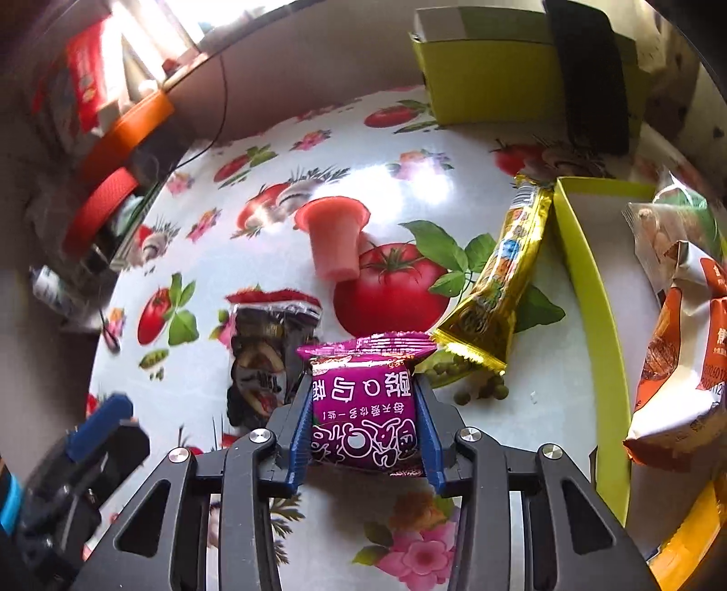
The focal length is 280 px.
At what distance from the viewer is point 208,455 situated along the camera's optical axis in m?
0.069

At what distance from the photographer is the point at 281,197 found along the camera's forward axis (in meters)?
0.245

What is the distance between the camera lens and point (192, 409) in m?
0.160

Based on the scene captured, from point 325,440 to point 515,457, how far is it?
65mm

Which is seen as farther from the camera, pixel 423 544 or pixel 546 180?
pixel 546 180

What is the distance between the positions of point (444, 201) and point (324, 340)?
0.123m

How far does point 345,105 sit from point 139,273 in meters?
0.383

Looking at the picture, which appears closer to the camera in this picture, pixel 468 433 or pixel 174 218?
pixel 468 433

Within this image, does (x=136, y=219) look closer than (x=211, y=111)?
Yes

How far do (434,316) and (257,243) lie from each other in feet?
0.523

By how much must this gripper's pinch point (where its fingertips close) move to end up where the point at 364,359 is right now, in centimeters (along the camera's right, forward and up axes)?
(-0.1, -2.2, 1.7)

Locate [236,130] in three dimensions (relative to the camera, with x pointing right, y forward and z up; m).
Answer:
(-0.280, 0.477, 0.395)

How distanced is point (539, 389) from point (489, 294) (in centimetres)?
5.1

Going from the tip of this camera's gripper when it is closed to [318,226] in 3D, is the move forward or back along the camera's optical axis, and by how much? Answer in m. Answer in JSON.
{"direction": "forward", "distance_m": 0.025}

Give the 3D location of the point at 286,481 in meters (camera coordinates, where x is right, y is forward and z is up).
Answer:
(-0.021, 0.064, -0.047)

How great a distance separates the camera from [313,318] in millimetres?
134

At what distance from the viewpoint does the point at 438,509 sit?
0.312 feet

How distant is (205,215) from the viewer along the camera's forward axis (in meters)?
0.293

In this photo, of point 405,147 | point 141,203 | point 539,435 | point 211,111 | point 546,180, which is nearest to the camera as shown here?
point 539,435

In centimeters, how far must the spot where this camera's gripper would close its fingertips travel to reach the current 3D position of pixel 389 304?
4.8

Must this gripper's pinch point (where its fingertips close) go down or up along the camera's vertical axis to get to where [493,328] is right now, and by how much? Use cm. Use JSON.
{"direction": "up", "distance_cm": 2.8}

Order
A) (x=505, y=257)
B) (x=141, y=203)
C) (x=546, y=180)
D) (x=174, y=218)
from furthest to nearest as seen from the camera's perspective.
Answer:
(x=141, y=203)
(x=174, y=218)
(x=546, y=180)
(x=505, y=257)

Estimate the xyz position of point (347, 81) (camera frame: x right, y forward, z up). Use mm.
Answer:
(-30, 395, 428)

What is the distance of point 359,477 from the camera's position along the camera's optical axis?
113 millimetres

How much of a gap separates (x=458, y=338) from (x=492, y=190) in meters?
0.123

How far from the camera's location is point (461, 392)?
11.8 cm

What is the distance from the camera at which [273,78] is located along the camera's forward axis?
38.8 cm
